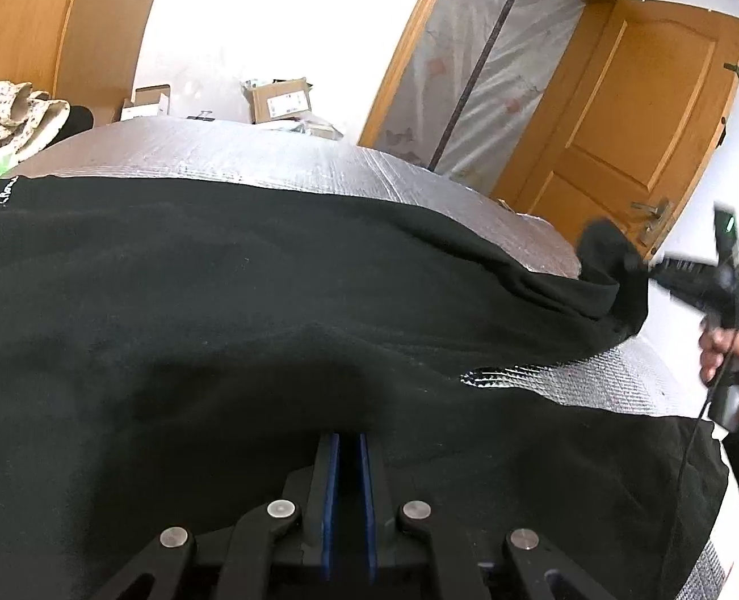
> How far into the scene is the silver quilted table cover at 253,156, counting from the camera? Give it in inches. Leave out the unit.
13.8
> If I'm looking through this camera, how far away is the plastic-covered doorway at 492,64? Give it in inches. Leave out the unit.
53.7
> Depth to the black garment at 185,320, please. Give it in inches. Leave out the unit.
5.2
> Determine whether the spot at pixel 247,189 is positioned farther from the camera than the spot at pixel 372,461.
Yes.
> Could you estimate how far the spot at pixel 567,417 is from the camera? Give it in inches. Leave out the unit.
6.7
> ok so the spot at pixel 618,431 and the spot at pixel 278,112, which one is further away from the camera in this shot
spot at pixel 278,112
> Does the spot at pixel 375,133 lie farther from the camera than the spot at pixel 421,458?
Yes.
